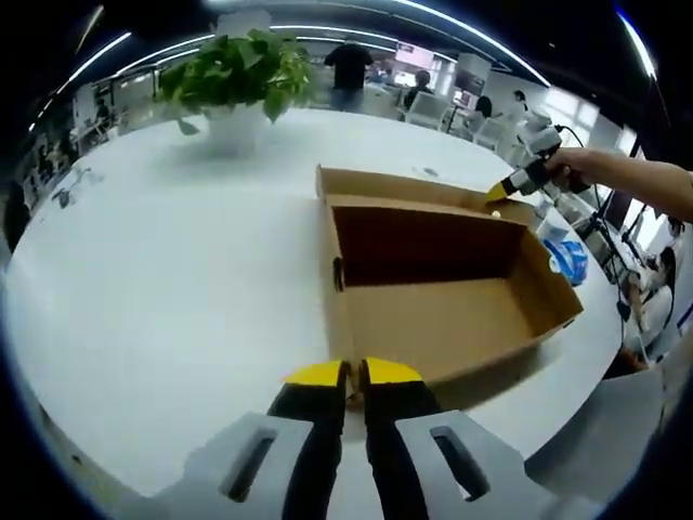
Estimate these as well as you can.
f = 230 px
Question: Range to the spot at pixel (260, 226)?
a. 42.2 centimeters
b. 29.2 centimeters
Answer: b

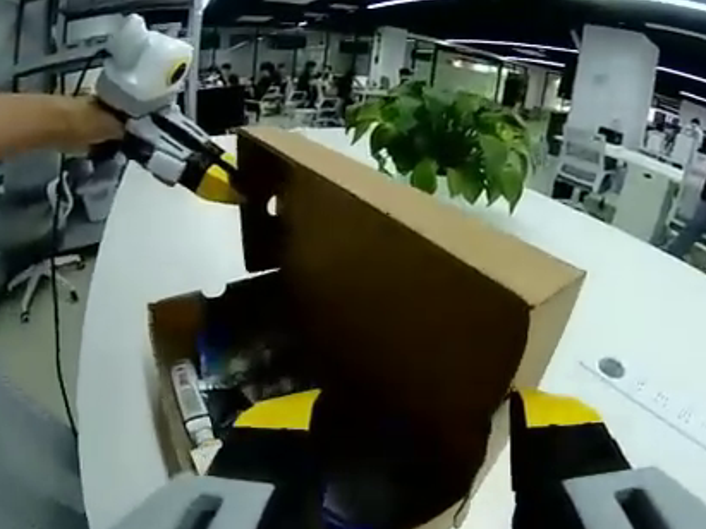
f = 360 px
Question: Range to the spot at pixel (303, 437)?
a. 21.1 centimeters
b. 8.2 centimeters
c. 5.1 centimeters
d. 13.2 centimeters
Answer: b

